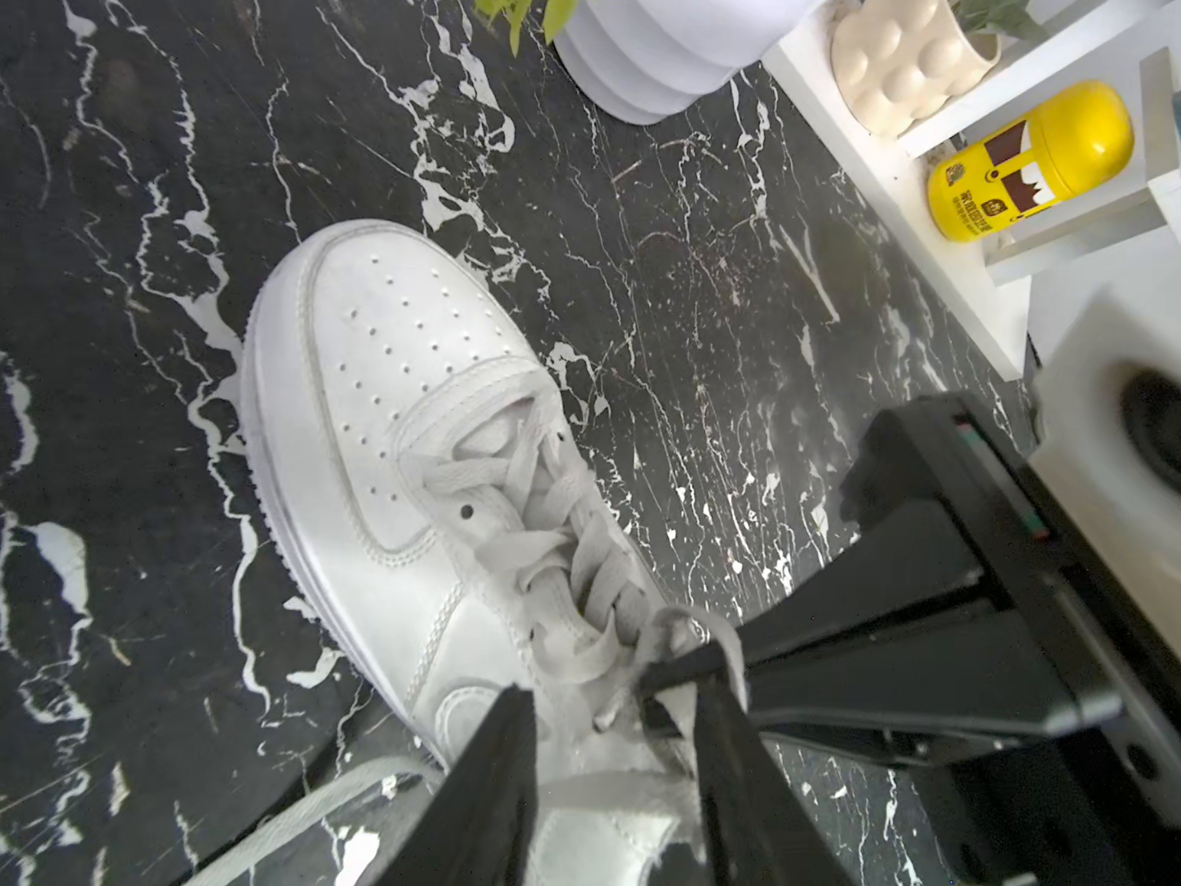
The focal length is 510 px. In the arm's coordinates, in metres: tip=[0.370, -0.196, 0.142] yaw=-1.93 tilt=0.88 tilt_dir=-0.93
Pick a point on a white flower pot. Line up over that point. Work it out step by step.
White flower pot: at (905, 57)
Going straight down, the gripper lands at: (510, 661)
Error right in the image ≈ 0.278 m
Error up in the image ≈ 0.349 m
Image right, in the arm's axes = (cos(yaw), sin(yaw)) = (cos(-1.93), sin(-1.93)) = (-0.352, -0.936)
Image up, in the arm's axes = (-sin(yaw), cos(yaw)) = (0.936, -0.352)
Move = error right × image right + error up × image up = 0.278 × (-0.352, -0.936) + 0.349 × (0.936, -0.352) = (0.229, -0.383) m
New position = tip + move = (0.370, -0.196) + (0.229, -0.383) = (0.599, -0.579) m
Distance to move = √(0.229² + (-0.383)²) = 0.446 m
Lined up already (within 0.02 m)? 0.446 ≥ 0.02, so no
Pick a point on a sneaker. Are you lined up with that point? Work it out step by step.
Sneaker: at (471, 574)
Going straight down, the gripper lands at: (510, 661)
Error right in the image ≈ -0.009 m
Error up in the image ≈ 0.021 m
Image right, in the arm's axes = (cos(yaw), sin(yaw)) = (cos(-1.93), sin(-1.93)) = (-0.352, -0.936)
Image up, in the arm's axes = (-sin(yaw), cos(yaw)) = (0.936, -0.352)
Move = error right × image right + error up × image up = -0.009 × (-0.352, -0.936) + 0.021 × (0.936, -0.352) = (0.023, 0.001) m
New position = tip + move = (0.370, -0.196) + (0.023, 0.001) = (0.393, -0.195) m
Distance to move = √(0.023² + 0.001²) = 0.023 m
Lined up (within 0.02 m)? 0.023 ≥ 0.02, so no
